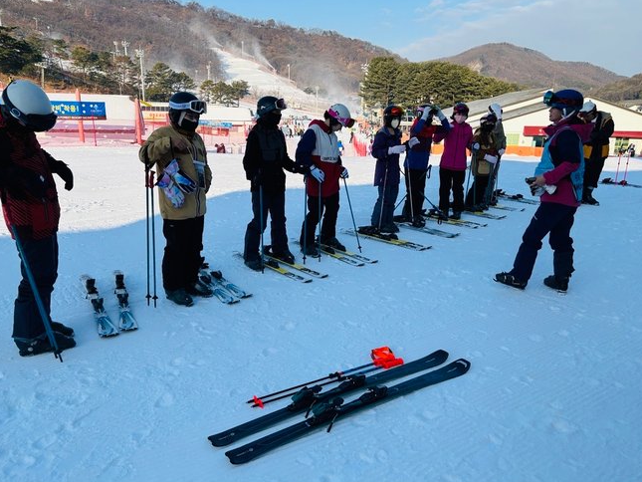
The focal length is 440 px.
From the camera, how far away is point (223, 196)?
10.3m

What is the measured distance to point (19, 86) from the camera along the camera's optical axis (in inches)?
113

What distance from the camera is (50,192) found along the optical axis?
3.22 m

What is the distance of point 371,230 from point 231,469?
203 inches

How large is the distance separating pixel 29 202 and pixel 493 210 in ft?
27.6

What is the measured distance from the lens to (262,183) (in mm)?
5187

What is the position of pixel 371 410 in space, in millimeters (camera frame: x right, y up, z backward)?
(322, -1079, -2826)

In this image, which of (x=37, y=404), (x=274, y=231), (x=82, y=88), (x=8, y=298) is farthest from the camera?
(x=82, y=88)

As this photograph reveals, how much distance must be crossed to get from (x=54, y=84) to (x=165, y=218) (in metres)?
72.6

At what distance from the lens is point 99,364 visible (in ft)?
10.6

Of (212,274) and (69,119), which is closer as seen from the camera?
(212,274)

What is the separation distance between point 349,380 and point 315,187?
3.27m

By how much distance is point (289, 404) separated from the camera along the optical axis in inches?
112

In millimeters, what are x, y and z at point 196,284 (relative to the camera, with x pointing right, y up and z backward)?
(-1293, -450, -4618)

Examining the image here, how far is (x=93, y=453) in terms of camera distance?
2.40 meters

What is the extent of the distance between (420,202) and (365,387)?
5376mm

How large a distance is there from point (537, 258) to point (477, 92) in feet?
240

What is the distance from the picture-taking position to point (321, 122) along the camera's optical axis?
18.7 ft

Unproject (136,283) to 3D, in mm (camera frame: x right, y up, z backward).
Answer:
(-2017, -464, -4866)

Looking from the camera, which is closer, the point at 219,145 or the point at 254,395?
the point at 254,395

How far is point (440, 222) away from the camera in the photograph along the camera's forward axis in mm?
8123

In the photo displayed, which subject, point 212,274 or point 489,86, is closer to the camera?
point 212,274

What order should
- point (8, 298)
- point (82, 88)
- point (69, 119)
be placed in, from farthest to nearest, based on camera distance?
point (82, 88) > point (69, 119) > point (8, 298)
